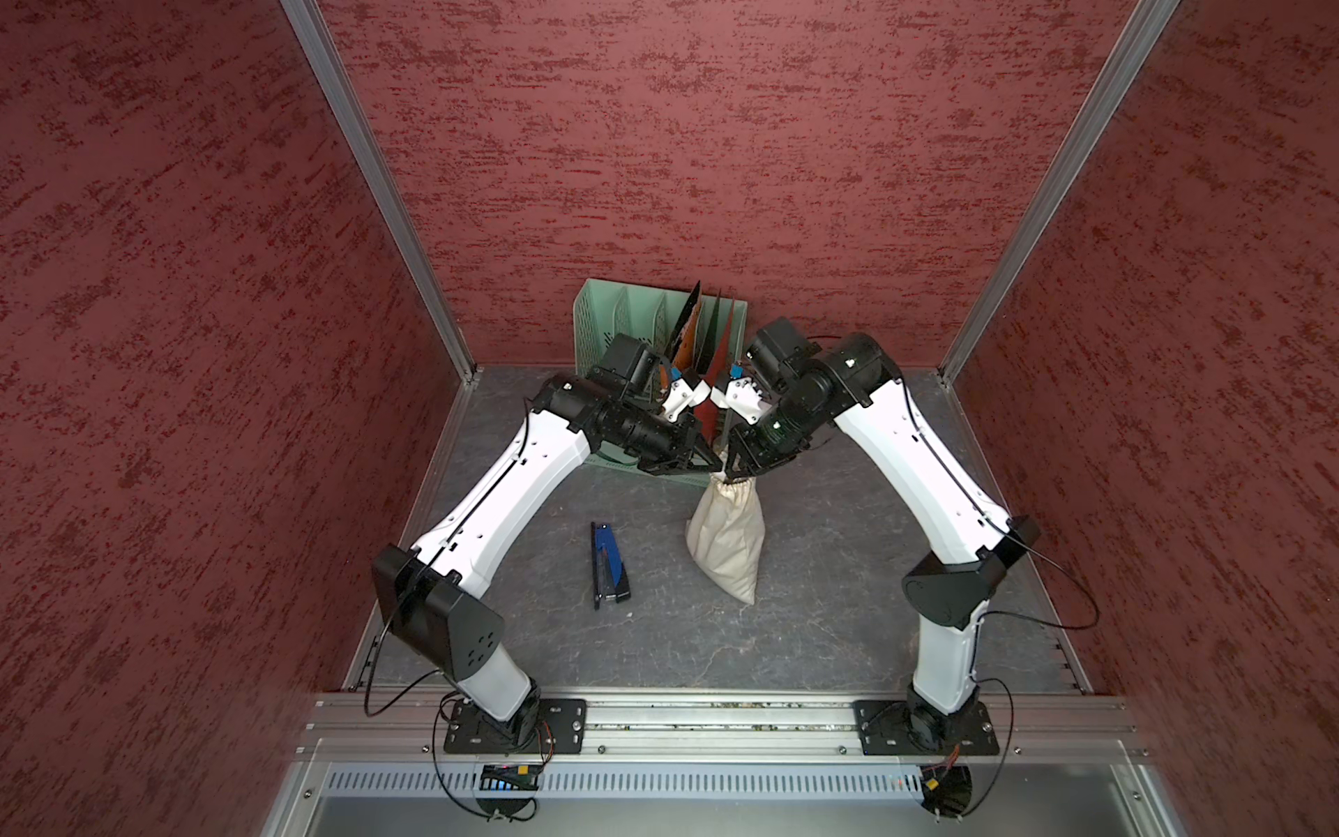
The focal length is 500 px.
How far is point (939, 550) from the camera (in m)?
0.493
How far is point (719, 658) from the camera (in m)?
0.823
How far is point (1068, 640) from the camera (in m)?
0.889
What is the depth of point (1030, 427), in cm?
99.3
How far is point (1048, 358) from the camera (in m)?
0.942
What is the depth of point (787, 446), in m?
0.616
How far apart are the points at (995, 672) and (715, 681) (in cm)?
45.2
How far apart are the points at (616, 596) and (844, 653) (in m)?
0.388
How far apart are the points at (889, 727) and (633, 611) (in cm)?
43.0
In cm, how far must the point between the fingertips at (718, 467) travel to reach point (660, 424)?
12.1
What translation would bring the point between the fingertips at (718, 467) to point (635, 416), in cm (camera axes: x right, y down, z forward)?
-10.7, -7.3, -9.0
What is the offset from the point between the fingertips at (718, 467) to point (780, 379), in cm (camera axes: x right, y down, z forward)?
6.3, -11.4, -12.7
